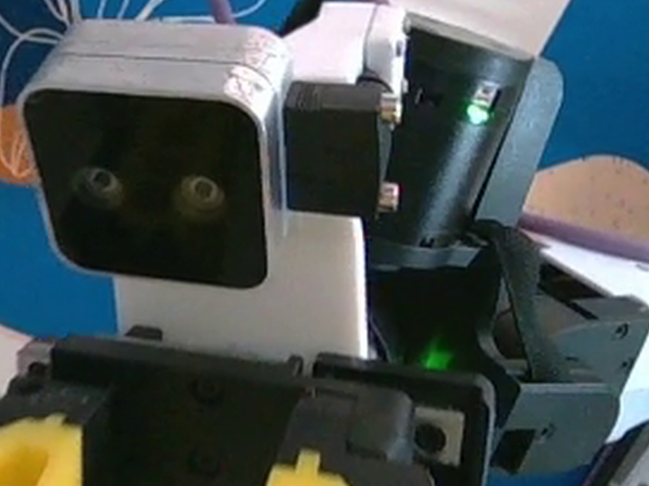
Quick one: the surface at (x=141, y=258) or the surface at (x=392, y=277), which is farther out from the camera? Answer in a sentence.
The surface at (x=392, y=277) is farther.
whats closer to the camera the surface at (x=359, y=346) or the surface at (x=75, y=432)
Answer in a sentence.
It looks like the surface at (x=75, y=432) is nearer.
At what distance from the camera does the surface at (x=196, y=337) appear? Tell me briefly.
19.1 cm, roughly.
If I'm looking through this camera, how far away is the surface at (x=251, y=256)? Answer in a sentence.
The depth is 16.0 cm.
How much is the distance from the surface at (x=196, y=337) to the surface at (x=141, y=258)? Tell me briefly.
Somewhere around 3.3 cm.
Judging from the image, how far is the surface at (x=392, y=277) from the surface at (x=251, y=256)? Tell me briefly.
Best guess: 12.5 cm.
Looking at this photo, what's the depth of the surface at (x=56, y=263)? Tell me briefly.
67.1 cm or so.
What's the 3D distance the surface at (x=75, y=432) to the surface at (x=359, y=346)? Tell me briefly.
6.0 cm
